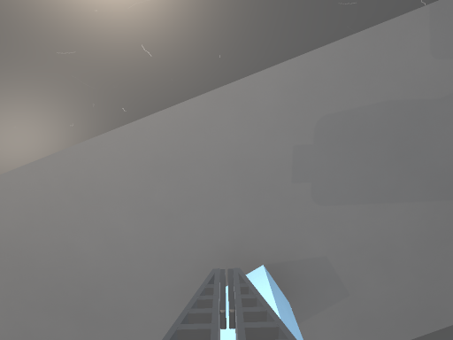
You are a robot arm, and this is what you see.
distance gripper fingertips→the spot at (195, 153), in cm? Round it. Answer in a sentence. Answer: The distance separating the spot at (195, 153) from the fingertips is 10 cm.
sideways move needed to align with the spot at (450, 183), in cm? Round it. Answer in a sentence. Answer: Taken left-right from the claw, the spot at (450, 183) is located 16 cm to the right.
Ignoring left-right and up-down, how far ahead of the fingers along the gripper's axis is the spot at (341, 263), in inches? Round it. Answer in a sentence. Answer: The approach depth from the fingertips to the spot at (341, 263) is about 4 in.
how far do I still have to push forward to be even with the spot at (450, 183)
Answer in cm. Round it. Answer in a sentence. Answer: The remaining forward travel before the fingers are even with the spot at (450, 183) is 10 cm.
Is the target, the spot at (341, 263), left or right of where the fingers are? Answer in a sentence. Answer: Horizontally, the spot at (341, 263) is offset from the gripper to the right.
